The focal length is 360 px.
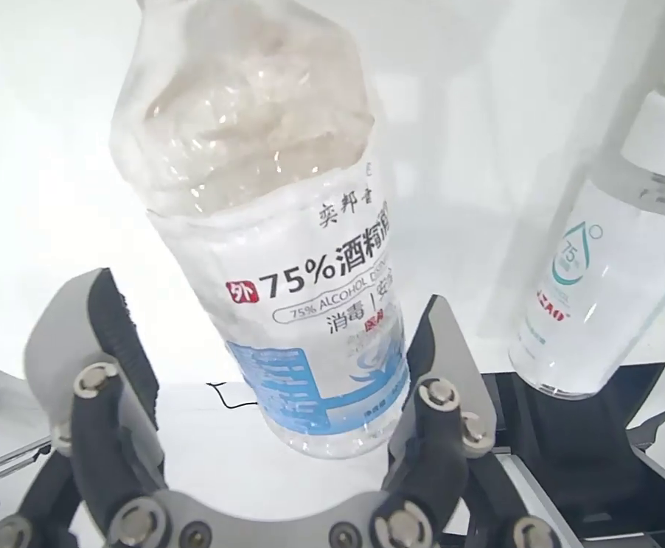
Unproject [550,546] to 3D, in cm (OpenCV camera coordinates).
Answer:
(4.4, 5.5, 7.1)

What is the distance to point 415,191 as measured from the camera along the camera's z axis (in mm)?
138

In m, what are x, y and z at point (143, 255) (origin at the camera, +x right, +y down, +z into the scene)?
(-0.086, -0.009, 0.151)

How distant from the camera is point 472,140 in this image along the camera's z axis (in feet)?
0.417

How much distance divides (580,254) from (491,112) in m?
0.056

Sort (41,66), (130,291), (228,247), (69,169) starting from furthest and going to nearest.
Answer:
(130,291) → (69,169) → (41,66) → (228,247)

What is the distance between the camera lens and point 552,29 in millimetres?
107

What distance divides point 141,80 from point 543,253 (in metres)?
0.158

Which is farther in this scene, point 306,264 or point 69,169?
point 69,169

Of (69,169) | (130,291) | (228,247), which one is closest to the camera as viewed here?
(228,247)

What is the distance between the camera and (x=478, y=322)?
0.597 feet

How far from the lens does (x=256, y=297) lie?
0.084 meters

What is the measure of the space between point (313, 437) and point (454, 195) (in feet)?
0.337

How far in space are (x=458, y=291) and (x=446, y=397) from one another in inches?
3.41

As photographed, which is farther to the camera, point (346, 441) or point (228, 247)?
point (346, 441)

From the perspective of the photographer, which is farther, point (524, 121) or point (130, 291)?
point (130, 291)

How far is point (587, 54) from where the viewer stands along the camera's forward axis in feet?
0.367

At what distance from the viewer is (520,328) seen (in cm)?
16.6

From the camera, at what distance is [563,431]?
2.103 feet

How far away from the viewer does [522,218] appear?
147 millimetres

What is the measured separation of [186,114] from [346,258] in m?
0.047

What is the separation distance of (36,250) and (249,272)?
0.139 m

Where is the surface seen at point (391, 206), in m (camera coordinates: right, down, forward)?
(0.022, -0.026, 0.142)
